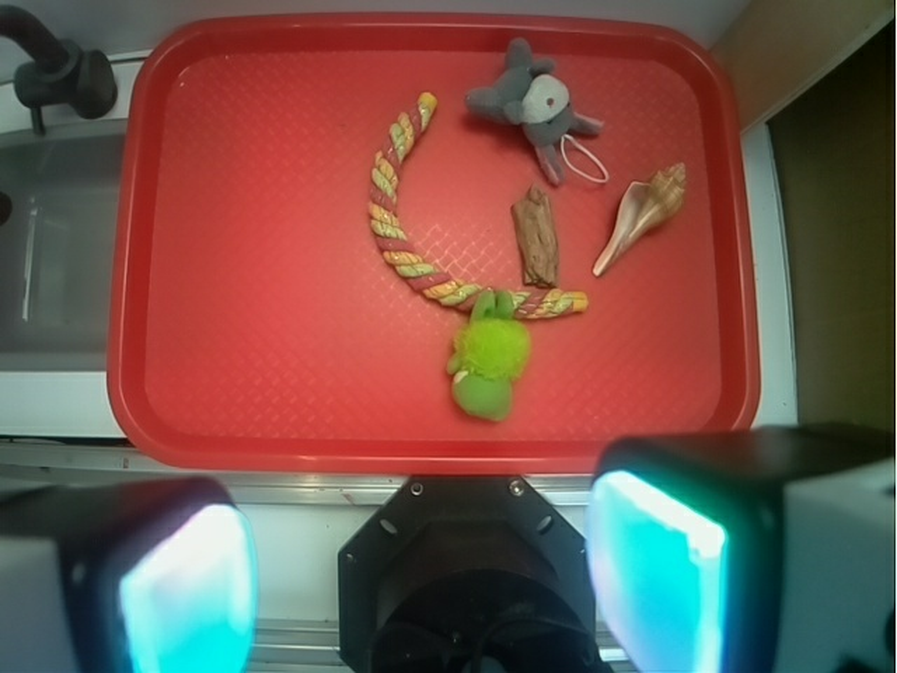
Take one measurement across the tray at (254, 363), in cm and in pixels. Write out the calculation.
Actual size: about 40.5 cm
Edges: (118, 244), (749, 244)
Apparent size = 749 - 118 = 631 px
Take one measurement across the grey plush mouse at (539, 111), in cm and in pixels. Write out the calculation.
Actual size: about 9.1 cm
Edges: (501, 77), (603, 168)
Apparent size = sqrt((603 - 501)^2 + (168 - 77)^2) = 137 px
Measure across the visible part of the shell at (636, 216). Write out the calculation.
Actual size: about 2.6 cm
Edges: (622, 199), (648, 230)
Apparent size = sqrt((648 - 622)^2 + (230 - 199)^2) = 40 px
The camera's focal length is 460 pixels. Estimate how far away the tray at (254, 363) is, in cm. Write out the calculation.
Distance from the camera = focal length * actual size / apparent size = 460 * 40.5 / 631 = 29.5 cm
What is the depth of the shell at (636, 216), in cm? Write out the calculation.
Distance from the camera = focal length * actual size / apparent size = 460 * 2.6 / 40 = 29.9 cm
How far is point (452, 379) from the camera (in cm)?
29.3
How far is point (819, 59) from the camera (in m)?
0.22
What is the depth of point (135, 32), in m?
0.30
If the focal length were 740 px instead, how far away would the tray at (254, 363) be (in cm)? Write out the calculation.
Distance from the camera = focal length * actual size / apparent size = 740 * 40.5 / 631 = 47.5 cm
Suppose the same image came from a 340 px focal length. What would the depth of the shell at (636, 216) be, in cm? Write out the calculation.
Distance from the camera = focal length * actual size / apparent size = 340 * 2.6 / 40 = 22.1 cm
